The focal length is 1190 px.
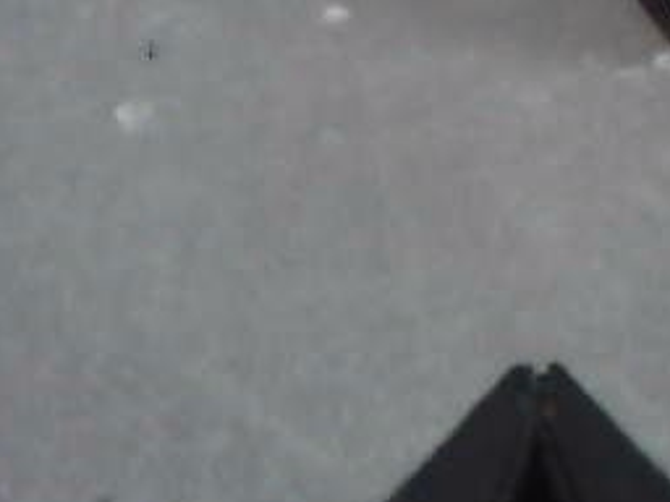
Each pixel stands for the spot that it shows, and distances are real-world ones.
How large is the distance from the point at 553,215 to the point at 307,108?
11.8 centimetres

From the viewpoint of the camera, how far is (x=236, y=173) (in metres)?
0.424

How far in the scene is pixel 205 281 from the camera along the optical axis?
37.8 centimetres

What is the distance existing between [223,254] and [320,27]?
157 mm

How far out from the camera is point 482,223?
38.1cm

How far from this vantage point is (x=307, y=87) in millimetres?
466

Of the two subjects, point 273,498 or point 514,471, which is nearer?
point 514,471

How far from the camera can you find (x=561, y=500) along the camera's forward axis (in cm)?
10.2

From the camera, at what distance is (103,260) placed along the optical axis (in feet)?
1.295

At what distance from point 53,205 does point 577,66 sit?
197mm

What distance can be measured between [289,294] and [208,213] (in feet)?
0.184

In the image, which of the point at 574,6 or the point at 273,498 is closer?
the point at 273,498

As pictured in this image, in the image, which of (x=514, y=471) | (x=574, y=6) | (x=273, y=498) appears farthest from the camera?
(x=574, y=6)

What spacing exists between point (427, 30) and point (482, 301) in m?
0.179

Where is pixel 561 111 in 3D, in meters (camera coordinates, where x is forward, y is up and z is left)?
(0.428, 0.051, -0.082)

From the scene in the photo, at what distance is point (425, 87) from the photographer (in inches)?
17.89

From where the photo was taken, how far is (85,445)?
1.081ft

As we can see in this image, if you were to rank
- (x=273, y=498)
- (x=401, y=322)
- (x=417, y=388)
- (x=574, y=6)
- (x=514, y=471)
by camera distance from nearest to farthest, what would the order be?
(x=514, y=471)
(x=273, y=498)
(x=417, y=388)
(x=401, y=322)
(x=574, y=6)

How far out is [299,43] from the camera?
0.498m

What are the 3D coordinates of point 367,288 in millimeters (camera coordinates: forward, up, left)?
(363, -11, -10)

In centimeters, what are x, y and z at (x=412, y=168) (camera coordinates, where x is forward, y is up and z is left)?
(41.2, 2.8, -2.6)

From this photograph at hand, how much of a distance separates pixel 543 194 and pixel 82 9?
258mm
